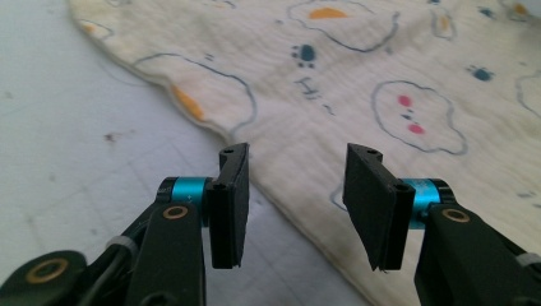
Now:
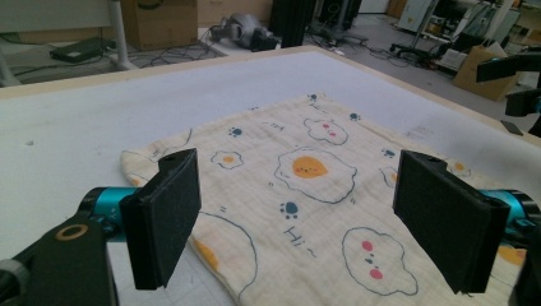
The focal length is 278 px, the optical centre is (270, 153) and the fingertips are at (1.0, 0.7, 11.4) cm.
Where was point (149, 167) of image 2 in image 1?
[108, 10]
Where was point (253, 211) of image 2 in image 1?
[251, 58]
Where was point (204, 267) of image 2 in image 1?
[186, 119]
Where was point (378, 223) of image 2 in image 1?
[419, 76]
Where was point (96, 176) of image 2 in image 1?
[49, 39]
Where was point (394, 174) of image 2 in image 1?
[445, 18]
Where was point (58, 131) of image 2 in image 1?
out of view
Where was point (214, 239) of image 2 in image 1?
[197, 89]
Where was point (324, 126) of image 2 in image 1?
out of view
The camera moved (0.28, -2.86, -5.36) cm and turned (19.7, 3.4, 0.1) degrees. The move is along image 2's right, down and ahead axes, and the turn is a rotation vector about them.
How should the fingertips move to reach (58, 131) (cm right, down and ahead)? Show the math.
In image 1: out of view, so can't triangulate
Estimated depth ≈ 25.6 cm
Right of the camera ≈ -19.8 cm
Down from the camera ≈ -2.0 cm
Offset = (right, down, depth) - fingertips = (-19.8, -2.0, 25.6) - (1.0, 0.7, 11.4) = (-20.8, -2.7, 14.2) cm
Between the fingers? no
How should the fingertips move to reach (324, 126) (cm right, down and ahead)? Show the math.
In image 1: out of view, so can't triangulate
Estimated depth ≈ 34.1 cm
Right of the camera = (x - centre x) × depth / focal length = (324 - 270) × 34.1 / 278 = 6.6 cm
Down from the camera = (y - centre y) × depth / focal length = (126 - 153) × 34.1 / 278 = -3.3 cm
Offset = (right, down, depth) - fingertips = (6.6, -3.3, 34.1) - (1.0, 0.7, 11.4) = (5.6, -4.0, 22.7) cm
Between the fingers? no
